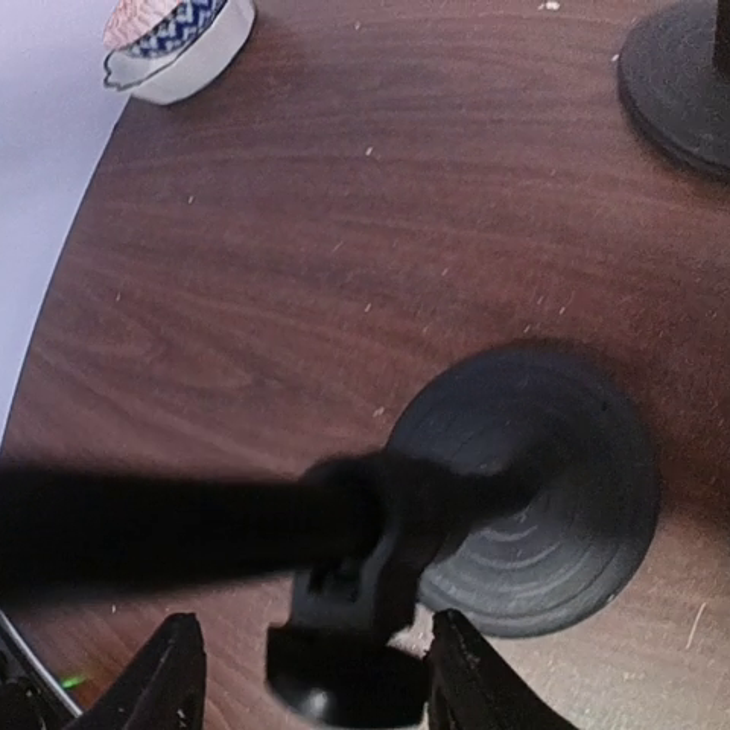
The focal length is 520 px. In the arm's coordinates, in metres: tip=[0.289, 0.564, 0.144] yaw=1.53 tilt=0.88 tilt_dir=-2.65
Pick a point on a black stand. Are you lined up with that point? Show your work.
Black stand: at (701, 72)
Spot straight below the gripper: (462, 575)
Gap right in the picture ≈ 0.147 m
Gap up in the picture ≈ 0.192 m
Picture right, in the arm's axes = (cos(yaw), sin(yaw)) = (cos(1.53), sin(1.53)) = (0.041, 0.999)
Picture up, in the arm's axes = (-sin(yaw), cos(yaw)) = (-0.999, 0.041)
Move = gap right × picture right + gap up × picture up = 0.147 × (0.041, 0.999) + 0.192 × (-0.999, 0.041) = (-0.186, 0.155) m
Target = tip + move = (0.289, 0.564) + (-0.186, 0.155) = (0.103, 0.719) m
Length of the move = √((-0.186)² + 0.155²) = 0.242 m
Lined up (within 0.02 m)? 0.242 ≥ 0.02, so no
